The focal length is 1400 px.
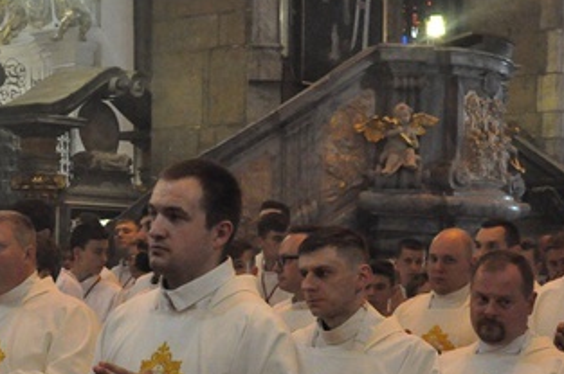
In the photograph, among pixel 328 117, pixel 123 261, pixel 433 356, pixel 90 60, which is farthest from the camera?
pixel 90 60

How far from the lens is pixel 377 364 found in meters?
4.73

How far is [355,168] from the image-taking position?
1309 cm

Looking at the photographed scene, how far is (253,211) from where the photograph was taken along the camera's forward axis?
13194 millimetres

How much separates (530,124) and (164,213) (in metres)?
16.1

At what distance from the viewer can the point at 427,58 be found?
1315 cm

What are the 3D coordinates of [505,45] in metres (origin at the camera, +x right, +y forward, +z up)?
(2.67, 17.28, 1.69)

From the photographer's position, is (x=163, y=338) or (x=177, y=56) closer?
(x=163, y=338)

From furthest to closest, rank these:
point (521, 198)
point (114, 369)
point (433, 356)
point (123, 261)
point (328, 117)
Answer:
point (521, 198) → point (328, 117) → point (123, 261) → point (433, 356) → point (114, 369)

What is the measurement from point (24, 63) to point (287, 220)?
13309mm

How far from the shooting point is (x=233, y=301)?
3862 millimetres

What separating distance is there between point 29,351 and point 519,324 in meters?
1.86

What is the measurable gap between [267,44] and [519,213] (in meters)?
3.90

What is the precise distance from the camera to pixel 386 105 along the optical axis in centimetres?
1310

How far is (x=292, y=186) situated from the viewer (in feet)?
42.9

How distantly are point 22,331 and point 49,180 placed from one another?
830cm

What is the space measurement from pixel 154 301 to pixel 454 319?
270cm

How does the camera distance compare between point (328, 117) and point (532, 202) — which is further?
point (532, 202)

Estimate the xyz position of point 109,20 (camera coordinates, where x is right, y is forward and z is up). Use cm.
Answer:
(-252, 2047, 243)

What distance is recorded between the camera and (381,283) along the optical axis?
23.1ft

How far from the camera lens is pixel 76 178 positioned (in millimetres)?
14392

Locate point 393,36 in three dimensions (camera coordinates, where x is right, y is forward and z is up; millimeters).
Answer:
(1910, 24601, 2581)

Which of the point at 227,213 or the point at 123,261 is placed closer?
the point at 227,213
